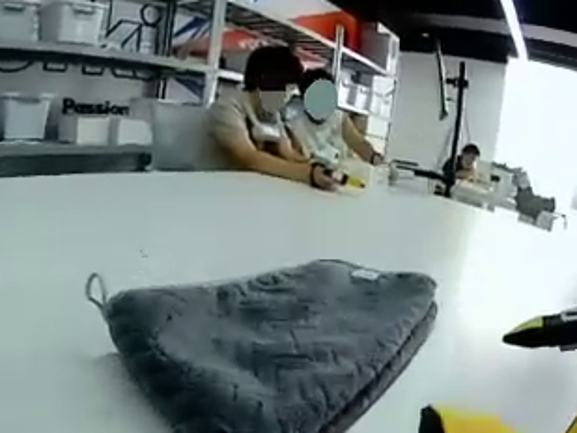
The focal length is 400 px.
1. What is the distance between the camera and the grey towel @ (269, 351)?
Roughly 0.9 ft.
2. Which of pixel (282, 96) and pixel (357, 303) is the camera farther from?
Pixel (282, 96) lies farther out.
3. Which is closer to where the photo was taken from, pixel (62, 262) or pixel (193, 32)?
Pixel (62, 262) is closer.
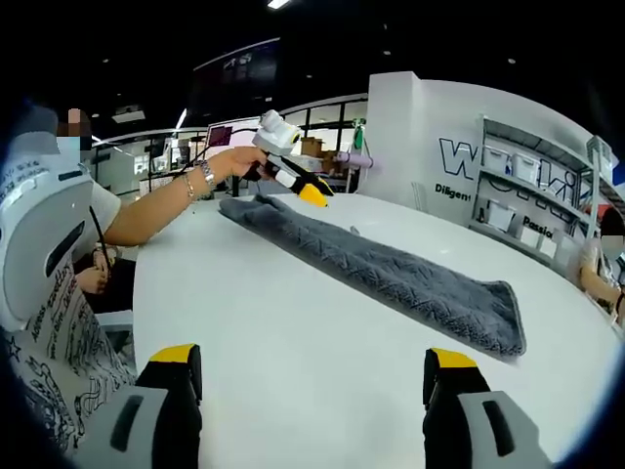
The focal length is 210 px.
4. What is the distance between the camera and the towel @ (391, 278)?
Roughly 0.8 ft.
5. Which of pixel (186, 383) and pixel (462, 204) is the camera farther from?
Pixel (462, 204) lies farther out.
6. Which is closer to where the photo was taken from, pixel (449, 99) or pixel (330, 390)?
Pixel (330, 390) is closer.
